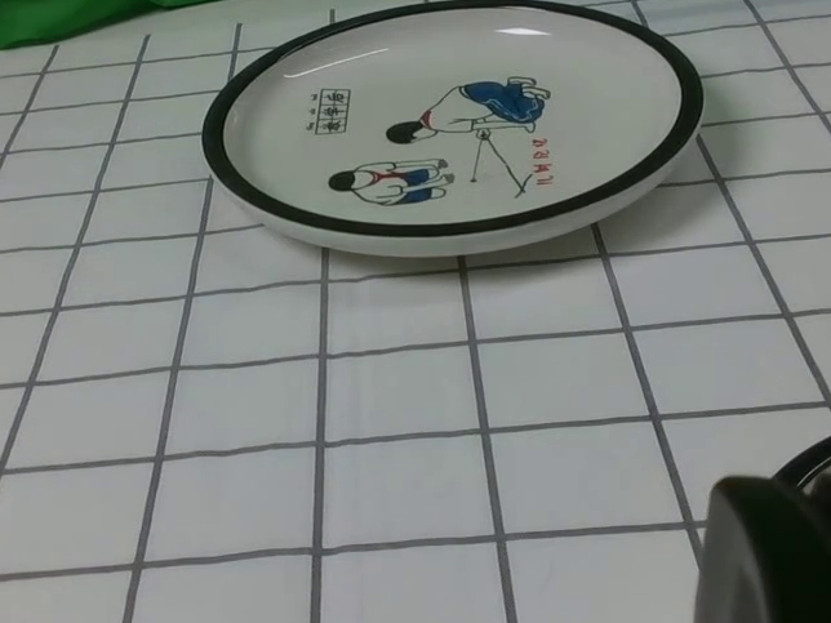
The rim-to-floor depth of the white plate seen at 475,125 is 18 mm.
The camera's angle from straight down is 52 degrees.
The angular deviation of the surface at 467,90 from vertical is 89 degrees.
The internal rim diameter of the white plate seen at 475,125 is 178 mm.
